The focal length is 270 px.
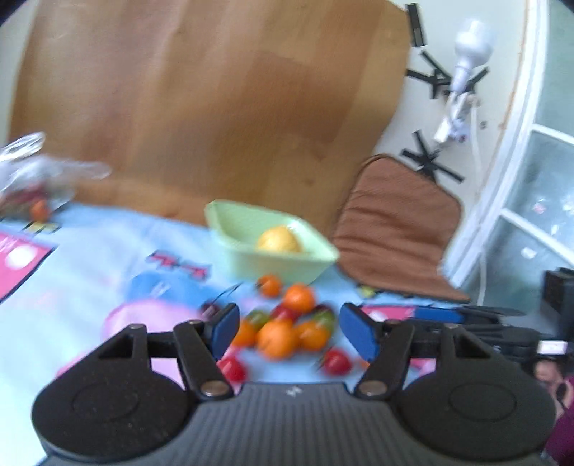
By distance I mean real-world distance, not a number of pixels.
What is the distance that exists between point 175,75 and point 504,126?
83.8cm

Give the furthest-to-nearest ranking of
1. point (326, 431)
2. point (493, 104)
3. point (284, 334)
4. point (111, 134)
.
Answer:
point (493, 104), point (111, 134), point (284, 334), point (326, 431)

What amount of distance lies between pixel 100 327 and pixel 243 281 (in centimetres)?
18.5

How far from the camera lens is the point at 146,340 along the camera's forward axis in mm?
81

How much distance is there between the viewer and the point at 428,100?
464 millimetres

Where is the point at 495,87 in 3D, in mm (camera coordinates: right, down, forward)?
(558, -440, 478)

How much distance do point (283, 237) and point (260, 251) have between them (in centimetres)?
6.1

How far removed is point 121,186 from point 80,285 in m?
0.255

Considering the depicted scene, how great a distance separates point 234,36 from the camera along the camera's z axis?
1.048 ft

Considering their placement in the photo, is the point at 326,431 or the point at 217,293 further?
the point at 217,293

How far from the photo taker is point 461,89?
1.189 ft

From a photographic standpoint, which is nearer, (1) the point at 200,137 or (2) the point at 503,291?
(1) the point at 200,137

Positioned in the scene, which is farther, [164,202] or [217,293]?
[164,202]

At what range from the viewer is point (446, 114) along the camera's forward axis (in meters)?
0.481

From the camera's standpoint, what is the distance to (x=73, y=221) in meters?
0.285

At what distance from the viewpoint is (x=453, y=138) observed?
18.85 inches

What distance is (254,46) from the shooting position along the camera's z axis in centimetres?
33.5

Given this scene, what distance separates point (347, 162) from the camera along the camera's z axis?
19.27 inches

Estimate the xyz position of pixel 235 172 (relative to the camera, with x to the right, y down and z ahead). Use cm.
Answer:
(-10.3, -13.0, 45.3)

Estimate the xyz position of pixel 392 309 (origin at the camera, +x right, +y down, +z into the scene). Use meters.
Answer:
(0.156, 0.101, 0.394)

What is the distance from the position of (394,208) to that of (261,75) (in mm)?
380

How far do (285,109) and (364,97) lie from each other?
0.472ft

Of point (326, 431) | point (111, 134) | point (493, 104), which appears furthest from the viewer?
point (493, 104)
